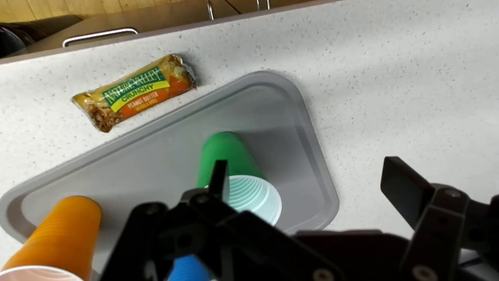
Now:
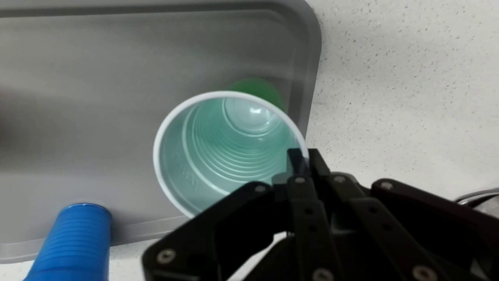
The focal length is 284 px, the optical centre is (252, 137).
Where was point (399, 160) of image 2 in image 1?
[430, 144]
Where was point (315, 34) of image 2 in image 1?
[292, 89]
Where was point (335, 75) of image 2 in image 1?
[327, 105]
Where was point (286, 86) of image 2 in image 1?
[291, 127]
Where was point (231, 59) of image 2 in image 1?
[242, 127]
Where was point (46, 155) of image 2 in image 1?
hidden
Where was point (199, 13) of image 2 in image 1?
[208, 109]
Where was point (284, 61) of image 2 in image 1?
[281, 112]
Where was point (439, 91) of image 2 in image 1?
[433, 77]
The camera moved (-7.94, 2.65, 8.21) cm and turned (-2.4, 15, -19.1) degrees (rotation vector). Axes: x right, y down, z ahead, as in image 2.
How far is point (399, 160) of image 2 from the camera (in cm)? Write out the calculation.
Same point in image 1: (430, 144)
Lens distortion: small
Without the rotation = (430, 144) rotated by (2.4, -15, 19.1) degrees = (332, 172)
Parallax in x = 332 - 399 = -67 px
Pixels from centre = 332 - 252 = 80 px
Depth = (focal length × move right - pixels from centre × move ahead) / parallax = (284 × (-7.94) - 80 × 8.21) / (-67) = (-2254.96 - 656.8) / (-67) = -2911.76 / (-67) = 43.5 cm
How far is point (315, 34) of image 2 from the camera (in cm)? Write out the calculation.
Same point in image 1: (292, 89)
Lens distortion: small
Without the rotation = (292, 89) rotated by (2.4, -15, 19.1) degrees = (234, 81)
Parallax in x = 234 - 315 = -81 px
Pixels from centre = 234 - 252 = -18 px
Depth = (focal length × move right - pixels from centre × move ahead) / parallax = (284 × (-7.94) - (-18) × 8.21) / (-81) = (-2254.96 - (-147.78)) / (-81) = -2107.18 / (-81) = 26.0 cm
